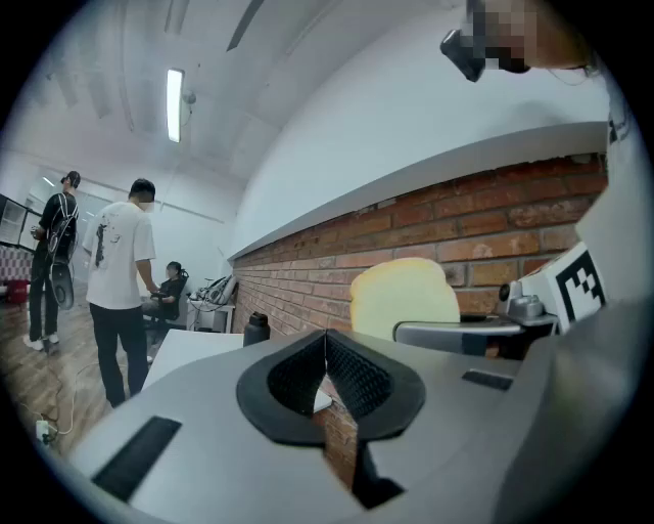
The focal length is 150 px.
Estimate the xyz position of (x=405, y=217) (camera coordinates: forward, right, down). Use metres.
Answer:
(0.428, 0.237, -0.128)

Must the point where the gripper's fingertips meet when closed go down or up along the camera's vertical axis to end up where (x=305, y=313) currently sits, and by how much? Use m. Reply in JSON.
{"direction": "down", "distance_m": 0.194}

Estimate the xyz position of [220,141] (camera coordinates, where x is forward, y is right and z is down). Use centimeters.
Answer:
(186.4, -175.8, -194.8)

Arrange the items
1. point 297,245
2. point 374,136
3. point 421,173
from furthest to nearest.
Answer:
point 297,245
point 374,136
point 421,173

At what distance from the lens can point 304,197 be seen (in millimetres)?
636

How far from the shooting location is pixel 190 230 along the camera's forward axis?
2.209 metres

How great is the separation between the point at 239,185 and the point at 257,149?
1.024 m

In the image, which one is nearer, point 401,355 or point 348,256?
point 401,355

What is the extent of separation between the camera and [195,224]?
2.271m

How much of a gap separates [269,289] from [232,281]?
3.717ft

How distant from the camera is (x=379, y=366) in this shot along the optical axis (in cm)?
6.2

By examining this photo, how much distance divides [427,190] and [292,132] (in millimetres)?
1485

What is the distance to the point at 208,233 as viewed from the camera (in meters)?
2.442

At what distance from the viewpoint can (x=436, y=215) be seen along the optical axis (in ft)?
1.167

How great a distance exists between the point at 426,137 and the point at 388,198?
0.204m

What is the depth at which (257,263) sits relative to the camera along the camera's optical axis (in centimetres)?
145.5

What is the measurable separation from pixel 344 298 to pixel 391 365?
1.567 feet

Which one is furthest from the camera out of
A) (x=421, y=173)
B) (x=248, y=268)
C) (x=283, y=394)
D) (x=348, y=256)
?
(x=248, y=268)

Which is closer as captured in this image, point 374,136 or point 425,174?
point 425,174

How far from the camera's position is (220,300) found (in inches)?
65.56

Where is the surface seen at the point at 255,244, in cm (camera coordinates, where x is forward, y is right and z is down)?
(119.2, -58.0, -12.8)

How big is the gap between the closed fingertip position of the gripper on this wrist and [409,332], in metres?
0.060

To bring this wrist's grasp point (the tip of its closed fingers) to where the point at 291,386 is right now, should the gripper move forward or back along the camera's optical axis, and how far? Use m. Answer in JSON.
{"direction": "back", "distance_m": 0.041}

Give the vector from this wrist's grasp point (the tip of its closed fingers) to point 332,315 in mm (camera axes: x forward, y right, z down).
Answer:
(442, 14, 155)

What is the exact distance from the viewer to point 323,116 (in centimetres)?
75.9

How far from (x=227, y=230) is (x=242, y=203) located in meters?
0.617

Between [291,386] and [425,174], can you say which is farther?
[425,174]
